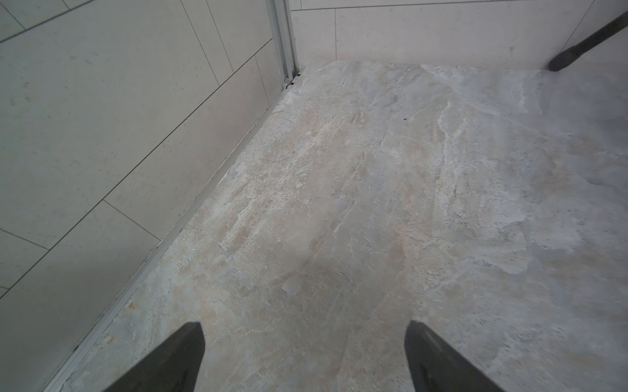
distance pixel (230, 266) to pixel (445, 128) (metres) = 0.278
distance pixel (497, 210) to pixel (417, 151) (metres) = 0.091
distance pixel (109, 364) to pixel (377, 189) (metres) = 0.276
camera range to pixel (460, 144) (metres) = 0.241
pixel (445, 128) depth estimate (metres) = 0.257
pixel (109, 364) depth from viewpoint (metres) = 0.179
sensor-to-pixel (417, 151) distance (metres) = 0.246
